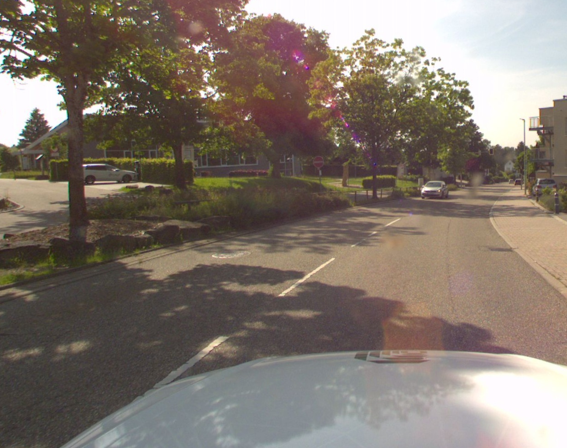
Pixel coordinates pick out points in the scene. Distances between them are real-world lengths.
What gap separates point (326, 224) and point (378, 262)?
7.41 m

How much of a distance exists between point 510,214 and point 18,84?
56.3 feet

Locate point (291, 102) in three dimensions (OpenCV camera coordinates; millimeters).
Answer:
(897, -10744, 39562)

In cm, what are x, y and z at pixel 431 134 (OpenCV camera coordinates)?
(1508, -897, 4252)

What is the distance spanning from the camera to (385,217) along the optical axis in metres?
18.0

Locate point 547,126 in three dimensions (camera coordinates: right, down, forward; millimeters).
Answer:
(28311, -10226, 42061)

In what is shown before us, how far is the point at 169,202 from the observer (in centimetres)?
1396

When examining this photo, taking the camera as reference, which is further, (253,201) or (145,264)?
(253,201)

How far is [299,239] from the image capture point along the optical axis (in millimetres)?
11957

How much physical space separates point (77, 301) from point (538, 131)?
4409cm

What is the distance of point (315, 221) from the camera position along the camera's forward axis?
16.7 m

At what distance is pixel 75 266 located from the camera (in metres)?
9.01

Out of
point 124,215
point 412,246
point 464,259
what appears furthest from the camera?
point 124,215

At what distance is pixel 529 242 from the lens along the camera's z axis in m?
9.84

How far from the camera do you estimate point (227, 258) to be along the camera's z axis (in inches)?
372

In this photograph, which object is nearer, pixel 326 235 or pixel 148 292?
pixel 148 292

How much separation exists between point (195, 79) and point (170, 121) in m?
15.3

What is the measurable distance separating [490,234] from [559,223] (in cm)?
418

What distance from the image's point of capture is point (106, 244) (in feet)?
32.5

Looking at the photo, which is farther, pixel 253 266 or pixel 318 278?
pixel 253 266

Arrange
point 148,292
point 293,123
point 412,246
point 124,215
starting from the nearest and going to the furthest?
point 148,292
point 412,246
point 124,215
point 293,123

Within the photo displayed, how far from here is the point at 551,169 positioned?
127 ft

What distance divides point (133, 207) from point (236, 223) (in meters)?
3.29
